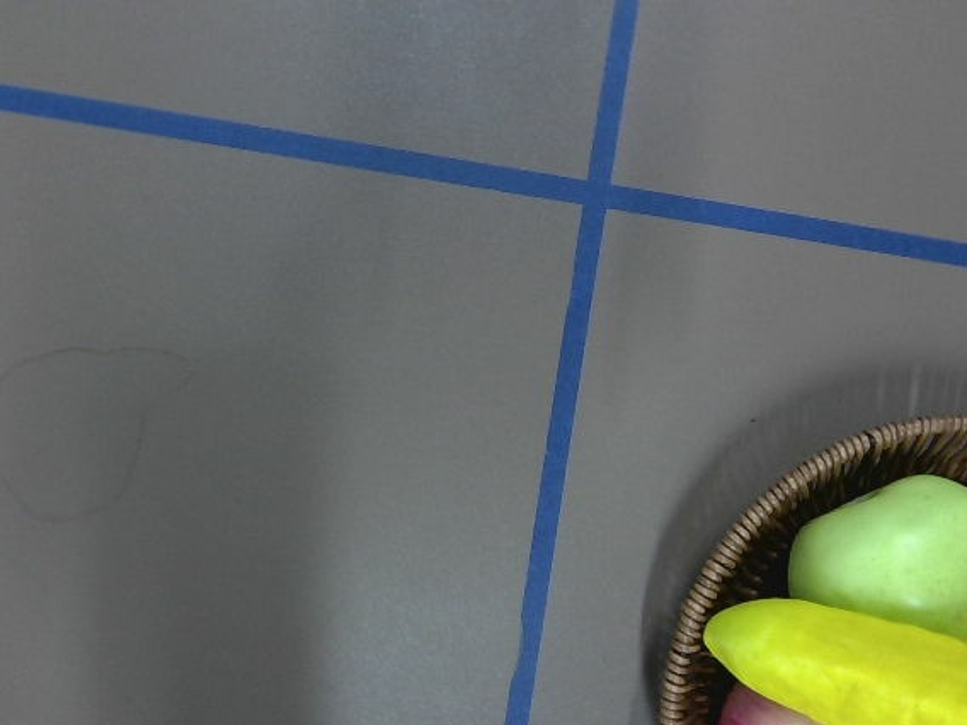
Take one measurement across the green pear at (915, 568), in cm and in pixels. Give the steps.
True size ≈ 5.3 cm
Edge pixels: (901, 620), (941, 479)
Size in the image = √((941 − 901)² + (620 − 479)²) = 147 px
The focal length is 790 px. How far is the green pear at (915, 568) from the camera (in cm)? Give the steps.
Distance from the camera = focal length × true size / size in the image = 790 × 5.3 / 147 = 28.5 cm
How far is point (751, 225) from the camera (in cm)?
33.1
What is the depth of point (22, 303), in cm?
30.8
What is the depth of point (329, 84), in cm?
31.4
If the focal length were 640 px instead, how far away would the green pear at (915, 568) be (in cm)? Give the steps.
Distance from the camera = focal length × true size / size in the image = 640 × 5.3 / 147 = 23.1 cm
